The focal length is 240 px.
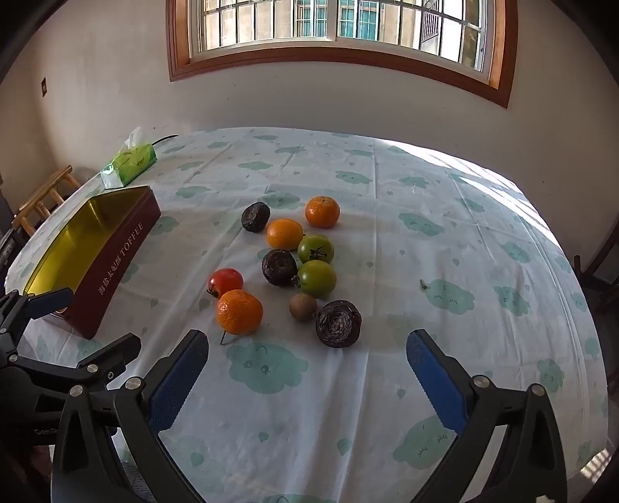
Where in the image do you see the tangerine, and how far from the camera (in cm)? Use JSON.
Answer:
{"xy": [239, 311], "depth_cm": 17.4}

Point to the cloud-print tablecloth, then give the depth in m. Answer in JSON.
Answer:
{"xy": [483, 185], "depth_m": 0.426}

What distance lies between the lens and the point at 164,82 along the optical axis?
76.7cm

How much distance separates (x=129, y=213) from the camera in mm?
240

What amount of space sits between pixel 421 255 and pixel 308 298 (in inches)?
6.16

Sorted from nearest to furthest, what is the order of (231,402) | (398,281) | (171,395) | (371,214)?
(171,395) < (231,402) < (398,281) < (371,214)

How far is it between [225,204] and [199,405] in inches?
10.64

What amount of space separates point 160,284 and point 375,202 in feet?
1.006

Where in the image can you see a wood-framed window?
(341, 35)

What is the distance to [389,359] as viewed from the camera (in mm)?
181

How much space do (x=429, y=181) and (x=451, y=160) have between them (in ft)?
0.676

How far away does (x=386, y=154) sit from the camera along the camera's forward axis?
481 millimetres

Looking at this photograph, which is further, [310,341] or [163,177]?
[163,177]

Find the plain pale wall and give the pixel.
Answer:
[115,77]

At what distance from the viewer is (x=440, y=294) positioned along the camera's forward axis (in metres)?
0.226

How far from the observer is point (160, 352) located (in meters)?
0.175

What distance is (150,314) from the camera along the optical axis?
20.2cm

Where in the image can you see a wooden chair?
(43, 191)

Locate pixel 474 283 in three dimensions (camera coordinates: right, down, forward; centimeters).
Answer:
(20.1, 2.5, 23.6)

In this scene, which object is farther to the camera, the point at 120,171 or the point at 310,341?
the point at 120,171

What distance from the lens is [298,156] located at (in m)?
0.451

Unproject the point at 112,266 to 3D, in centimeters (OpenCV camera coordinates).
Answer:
(-23.3, 0.5, 21.4)
